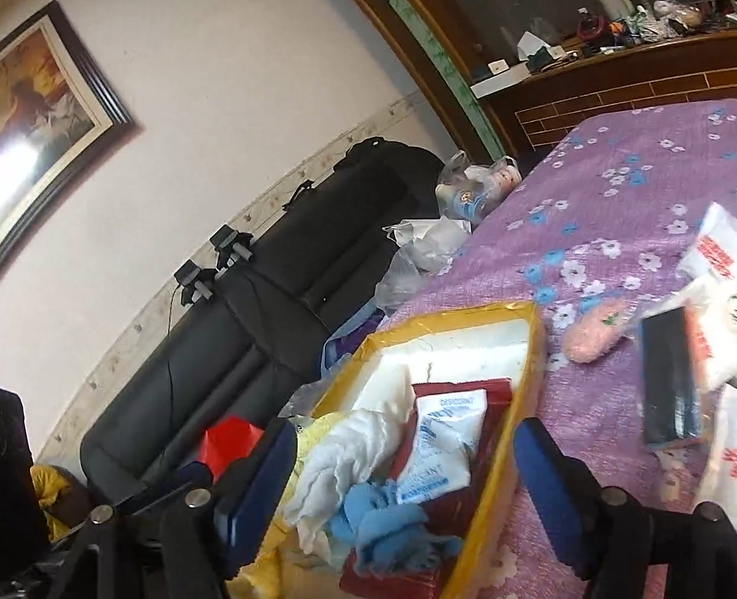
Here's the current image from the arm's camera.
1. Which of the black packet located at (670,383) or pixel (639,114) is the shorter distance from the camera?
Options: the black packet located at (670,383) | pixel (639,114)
the black packet located at (670,383)
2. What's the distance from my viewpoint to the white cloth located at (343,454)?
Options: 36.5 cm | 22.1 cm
22.1 cm
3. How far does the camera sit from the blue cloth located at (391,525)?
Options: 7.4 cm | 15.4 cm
15.4 cm
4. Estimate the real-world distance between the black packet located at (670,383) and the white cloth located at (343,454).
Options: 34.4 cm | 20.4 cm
20.4 cm
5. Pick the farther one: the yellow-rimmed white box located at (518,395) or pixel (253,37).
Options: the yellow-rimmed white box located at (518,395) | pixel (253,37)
pixel (253,37)
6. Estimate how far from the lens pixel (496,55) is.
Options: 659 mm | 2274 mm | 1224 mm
1224 mm
